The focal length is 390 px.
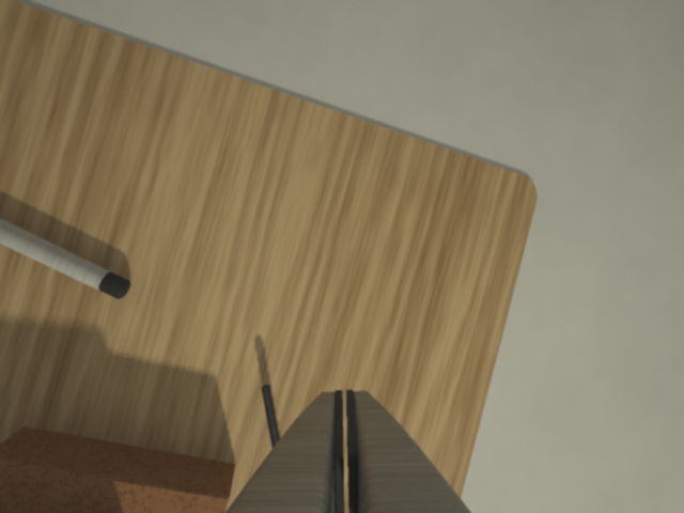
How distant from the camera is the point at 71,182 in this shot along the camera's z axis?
0.605 ft

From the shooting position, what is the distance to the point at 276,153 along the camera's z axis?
0.201 meters

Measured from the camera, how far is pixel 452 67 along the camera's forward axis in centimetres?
21.9

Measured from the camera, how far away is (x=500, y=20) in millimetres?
224

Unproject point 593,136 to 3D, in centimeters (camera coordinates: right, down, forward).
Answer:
(15.4, -7.4, 23.6)

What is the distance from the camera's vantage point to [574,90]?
0.765 ft

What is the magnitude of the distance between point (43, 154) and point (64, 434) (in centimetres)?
13.4

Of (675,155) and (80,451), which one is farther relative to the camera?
(675,155)

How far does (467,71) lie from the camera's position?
0.724ft

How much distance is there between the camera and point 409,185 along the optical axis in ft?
0.703

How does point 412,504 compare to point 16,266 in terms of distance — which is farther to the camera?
point 16,266

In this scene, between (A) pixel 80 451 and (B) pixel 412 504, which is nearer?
(B) pixel 412 504

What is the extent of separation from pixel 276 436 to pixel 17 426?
0.122m

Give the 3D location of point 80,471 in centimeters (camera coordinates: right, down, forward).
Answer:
(-11.0, 9.1, 16.3)

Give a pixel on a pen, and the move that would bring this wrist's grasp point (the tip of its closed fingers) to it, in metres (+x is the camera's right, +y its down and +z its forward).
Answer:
(62, 260), offset (-0.128, -0.042, 0.071)

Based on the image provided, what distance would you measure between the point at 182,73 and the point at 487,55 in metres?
0.169

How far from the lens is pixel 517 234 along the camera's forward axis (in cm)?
22.6

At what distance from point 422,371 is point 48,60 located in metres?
0.245
